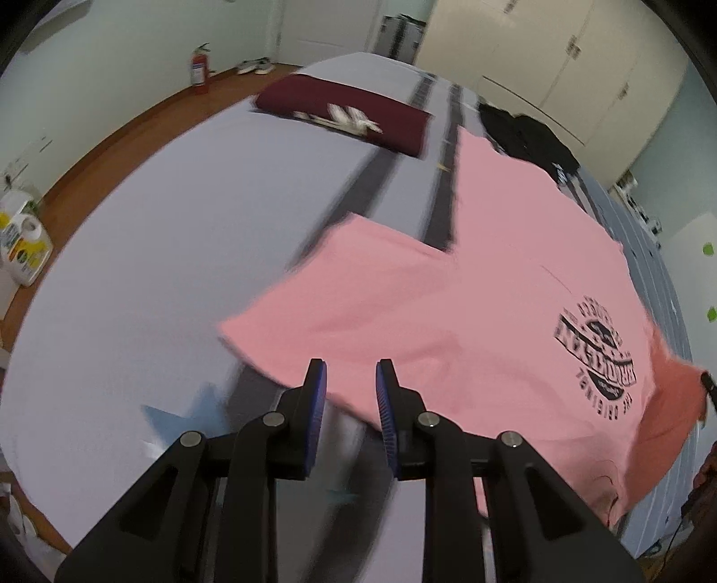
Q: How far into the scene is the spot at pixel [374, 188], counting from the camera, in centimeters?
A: The spot at pixel [374, 188] sits about 32.3 cm away.
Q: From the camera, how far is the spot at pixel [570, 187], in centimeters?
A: It's 57.8 cm away.
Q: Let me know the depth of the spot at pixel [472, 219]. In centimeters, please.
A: Around 32.9 cm.
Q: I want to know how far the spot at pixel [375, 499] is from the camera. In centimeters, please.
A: It's about 16.1 cm away.
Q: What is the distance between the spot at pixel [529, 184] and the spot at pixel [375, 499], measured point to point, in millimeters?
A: About 602 mm.
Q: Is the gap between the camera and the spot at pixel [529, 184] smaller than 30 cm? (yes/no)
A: no
